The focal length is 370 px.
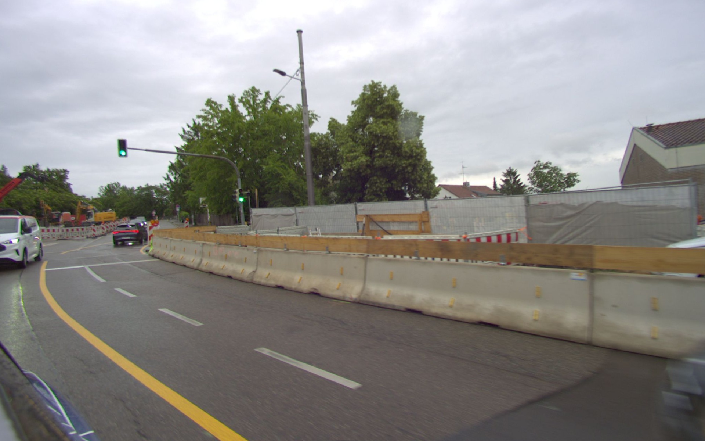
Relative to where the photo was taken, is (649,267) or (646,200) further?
(646,200)

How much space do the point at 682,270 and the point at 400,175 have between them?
49.2ft

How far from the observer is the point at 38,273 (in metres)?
11.3

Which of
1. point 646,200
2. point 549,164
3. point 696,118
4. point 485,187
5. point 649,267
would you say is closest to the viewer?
point 649,267

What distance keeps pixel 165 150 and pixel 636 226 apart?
2228 cm

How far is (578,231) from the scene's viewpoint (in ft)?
30.6

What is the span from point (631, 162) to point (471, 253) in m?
22.6

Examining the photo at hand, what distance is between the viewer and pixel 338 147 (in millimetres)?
18266

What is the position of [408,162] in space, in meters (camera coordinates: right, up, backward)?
(2.67, 2.37, -15.93)

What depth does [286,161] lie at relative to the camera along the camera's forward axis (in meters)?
26.8

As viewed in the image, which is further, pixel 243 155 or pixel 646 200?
pixel 243 155

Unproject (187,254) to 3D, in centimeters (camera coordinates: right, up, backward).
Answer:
(-547, -118, -1257)

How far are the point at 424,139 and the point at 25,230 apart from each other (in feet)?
54.0

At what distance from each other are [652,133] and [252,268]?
20.4 metres

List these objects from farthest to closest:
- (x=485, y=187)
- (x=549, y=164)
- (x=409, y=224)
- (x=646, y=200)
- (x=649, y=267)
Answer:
(x=485, y=187)
(x=549, y=164)
(x=409, y=224)
(x=646, y=200)
(x=649, y=267)

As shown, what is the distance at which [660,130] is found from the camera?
18285 mm

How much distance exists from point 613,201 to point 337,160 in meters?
12.9

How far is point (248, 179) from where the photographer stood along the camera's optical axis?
29.9m

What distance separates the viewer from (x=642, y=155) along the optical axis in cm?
1933

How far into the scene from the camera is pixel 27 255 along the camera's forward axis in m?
13.9

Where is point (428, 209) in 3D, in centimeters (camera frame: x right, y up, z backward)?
(284, 34, -1281)

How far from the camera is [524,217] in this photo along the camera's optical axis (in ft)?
34.0

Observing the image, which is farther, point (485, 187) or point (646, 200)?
point (485, 187)
